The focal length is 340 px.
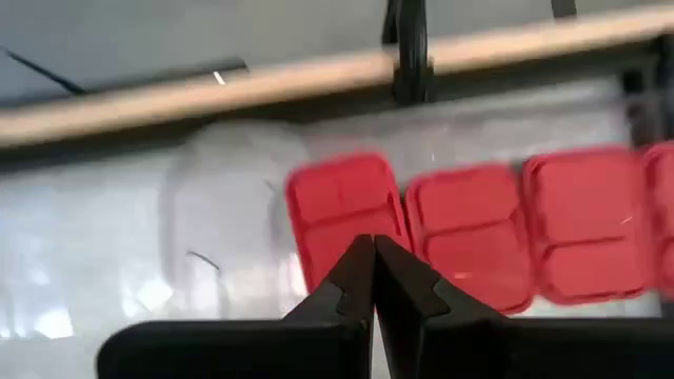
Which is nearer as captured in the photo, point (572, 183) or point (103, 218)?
point (572, 183)

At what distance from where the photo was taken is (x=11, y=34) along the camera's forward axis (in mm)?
296

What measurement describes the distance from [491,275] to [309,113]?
0.489 ft

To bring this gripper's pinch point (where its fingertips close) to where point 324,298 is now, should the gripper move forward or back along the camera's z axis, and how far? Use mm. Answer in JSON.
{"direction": "back", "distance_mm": 44}

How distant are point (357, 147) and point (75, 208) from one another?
0.205 m

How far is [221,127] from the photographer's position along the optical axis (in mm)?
234

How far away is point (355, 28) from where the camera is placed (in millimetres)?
280

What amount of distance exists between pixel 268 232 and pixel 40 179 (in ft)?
0.555

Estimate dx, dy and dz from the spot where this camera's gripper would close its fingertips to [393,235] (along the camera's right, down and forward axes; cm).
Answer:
(1.1, 0.1, 3.8)

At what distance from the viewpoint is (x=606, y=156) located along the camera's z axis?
0.478ft

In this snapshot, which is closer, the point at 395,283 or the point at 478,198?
the point at 395,283

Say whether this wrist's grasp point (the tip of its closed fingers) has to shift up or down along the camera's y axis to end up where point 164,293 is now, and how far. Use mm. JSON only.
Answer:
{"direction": "down", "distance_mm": 53}

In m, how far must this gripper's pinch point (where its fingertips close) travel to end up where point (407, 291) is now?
0.041

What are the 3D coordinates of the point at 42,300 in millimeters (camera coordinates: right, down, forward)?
(-214, 78, 241)

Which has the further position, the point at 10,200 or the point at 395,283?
the point at 10,200

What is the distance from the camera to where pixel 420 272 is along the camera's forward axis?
0.077m

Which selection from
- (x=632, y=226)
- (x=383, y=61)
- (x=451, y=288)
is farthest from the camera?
(x=383, y=61)

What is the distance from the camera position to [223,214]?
238 millimetres

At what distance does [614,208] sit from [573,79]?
115 millimetres

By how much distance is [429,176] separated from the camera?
148 millimetres

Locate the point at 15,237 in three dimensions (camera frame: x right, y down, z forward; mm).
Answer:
(-235, 34, 243)

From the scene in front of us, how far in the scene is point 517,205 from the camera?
0.482 ft

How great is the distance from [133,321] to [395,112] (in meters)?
0.233

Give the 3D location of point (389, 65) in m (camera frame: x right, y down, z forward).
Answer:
(0.030, -0.081, 0.222)

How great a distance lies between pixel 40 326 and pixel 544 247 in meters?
0.324

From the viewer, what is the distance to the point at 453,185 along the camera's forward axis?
147mm

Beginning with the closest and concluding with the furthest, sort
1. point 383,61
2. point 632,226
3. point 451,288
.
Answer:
point 451,288
point 632,226
point 383,61
